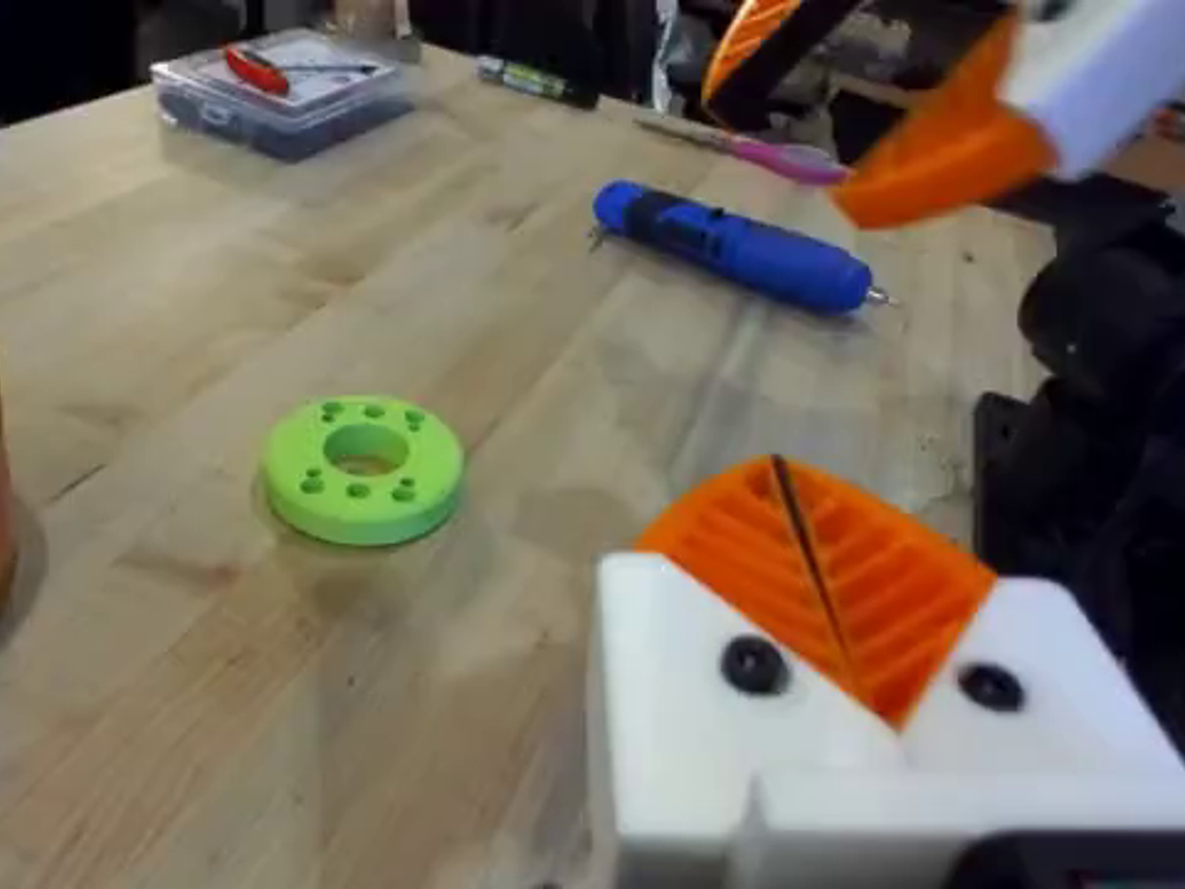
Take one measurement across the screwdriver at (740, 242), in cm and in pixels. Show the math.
Actual size: about 4.3 cm
Edge pixels: (728, 280), (748, 219)
Size in pixels = sqrt((748 - 728)^2 + (280 - 219)^2) = 64 px
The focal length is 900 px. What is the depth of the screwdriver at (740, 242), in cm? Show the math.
Distance = focal length * actual size / size in pixels = 900 * 4.3 / 64 = 60.5 cm
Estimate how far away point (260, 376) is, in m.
0.466
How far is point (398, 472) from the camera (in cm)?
39.3
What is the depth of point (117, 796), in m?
0.281
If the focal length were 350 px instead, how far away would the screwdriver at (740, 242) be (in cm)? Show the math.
Distance = focal length * actual size / size in pixels = 350 * 4.3 / 64 = 23.5 cm
